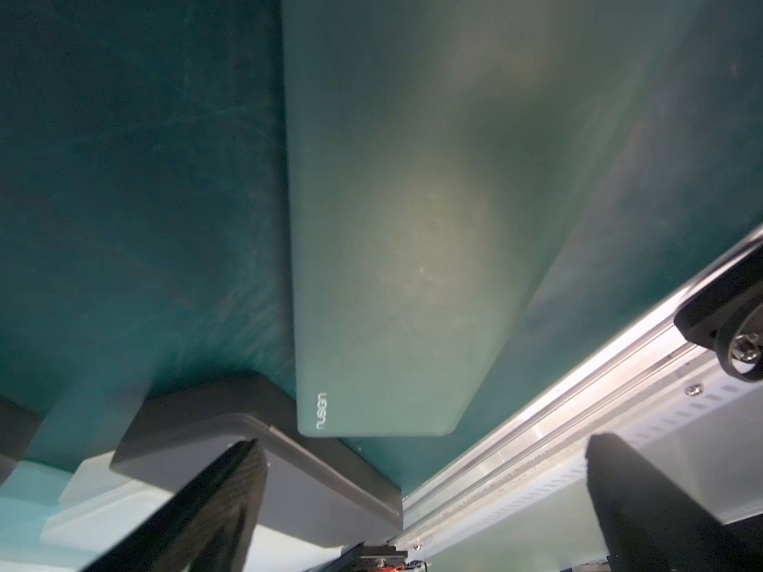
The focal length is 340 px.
fingertip plane to the green case @ (395, 219) - 2 cm.
Vertical end effector aim correction toward the green case @ (395, 219) (wrist cam) - Up.
